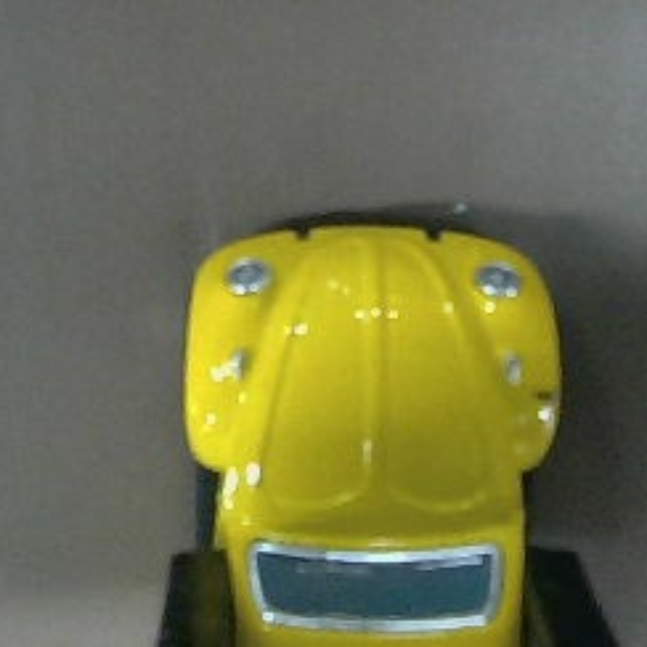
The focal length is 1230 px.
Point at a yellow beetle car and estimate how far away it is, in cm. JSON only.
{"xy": [369, 367], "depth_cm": 14.8}
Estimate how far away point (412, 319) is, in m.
0.15
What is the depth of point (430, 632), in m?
0.14
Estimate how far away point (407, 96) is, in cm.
17.3
